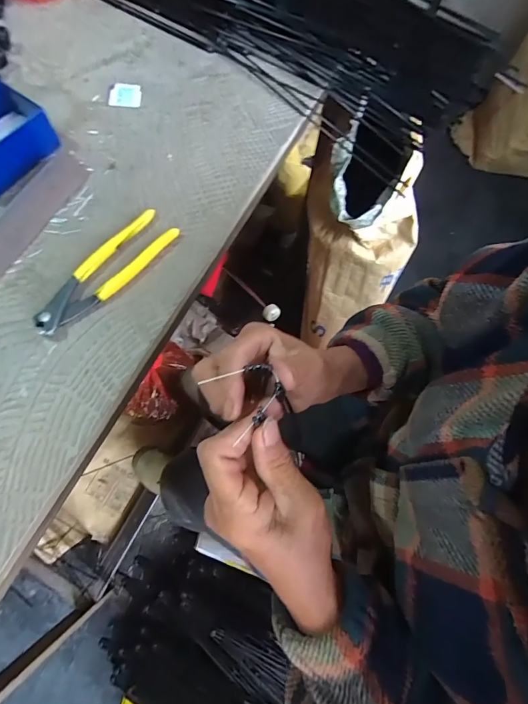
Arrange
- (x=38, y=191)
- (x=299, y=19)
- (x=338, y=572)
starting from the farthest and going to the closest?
1. (x=299, y=19)
2. (x=38, y=191)
3. (x=338, y=572)

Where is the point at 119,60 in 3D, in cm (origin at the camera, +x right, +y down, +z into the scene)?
(-19.0, -38.2, 48.3)

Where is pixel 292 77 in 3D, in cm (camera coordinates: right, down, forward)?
(3.5, -35.0, 48.3)

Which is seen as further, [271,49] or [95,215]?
[271,49]

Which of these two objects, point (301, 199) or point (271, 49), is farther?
point (301, 199)

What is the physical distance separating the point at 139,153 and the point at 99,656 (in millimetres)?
1167

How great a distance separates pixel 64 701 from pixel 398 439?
3.635 feet

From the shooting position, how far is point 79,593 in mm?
881

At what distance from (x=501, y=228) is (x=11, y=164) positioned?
1.636m

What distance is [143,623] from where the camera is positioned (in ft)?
2.930

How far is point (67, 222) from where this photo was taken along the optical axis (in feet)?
1.301

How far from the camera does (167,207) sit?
408 mm

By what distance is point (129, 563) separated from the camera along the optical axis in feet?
3.333

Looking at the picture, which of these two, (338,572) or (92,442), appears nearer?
(338,572)

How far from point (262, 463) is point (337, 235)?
1.805 feet

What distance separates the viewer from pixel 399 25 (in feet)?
1.539

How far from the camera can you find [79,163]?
420mm

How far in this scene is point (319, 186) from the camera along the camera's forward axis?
67.0 cm

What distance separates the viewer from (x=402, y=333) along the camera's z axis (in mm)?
347

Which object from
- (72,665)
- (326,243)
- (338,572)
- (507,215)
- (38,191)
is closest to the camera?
(338,572)

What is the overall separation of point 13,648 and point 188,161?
1.205 m

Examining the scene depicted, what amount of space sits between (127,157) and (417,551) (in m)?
0.480

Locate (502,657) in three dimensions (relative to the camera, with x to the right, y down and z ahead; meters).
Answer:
(0.121, 0.156, 0.203)
